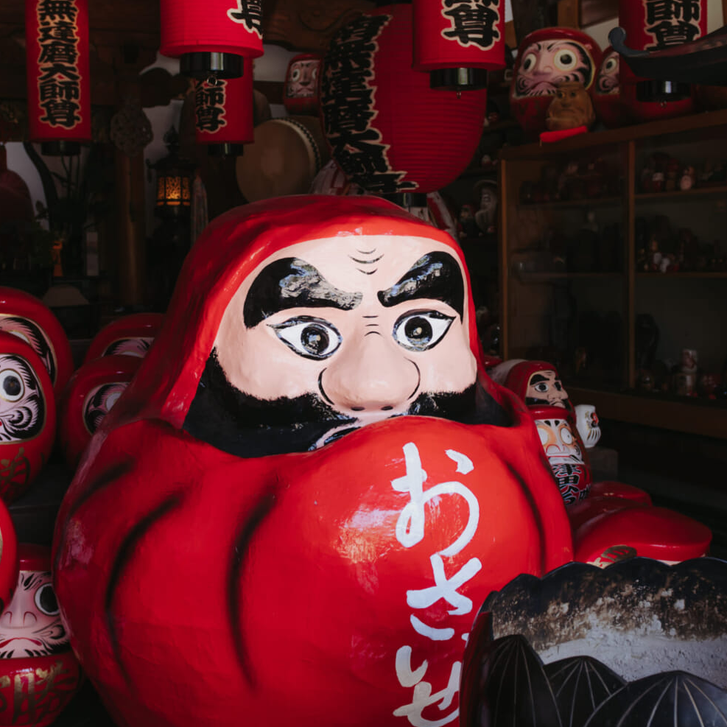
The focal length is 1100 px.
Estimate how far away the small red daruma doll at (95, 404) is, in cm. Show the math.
Edge pixels: (138, 357), (68, 464)
Actual size ~ 40.1 cm
Size in the image = sqrt((138 - 68)**2 + (464 - 357)**2) = 128 px
Depth = focal length * actual size / size in the image = 1100 * 40.1 / 128 = 344.6 cm
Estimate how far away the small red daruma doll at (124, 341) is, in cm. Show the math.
Edge pixels: (84, 362), (163, 314)
Actual size ~ 33.2 cm
Size in the image = sqrt((163 - 84)**2 + (362 - 314)**2) = 92 px
Depth = focal length * actual size / size in the image = 1100 * 33.2 / 92 = 397.0 cm
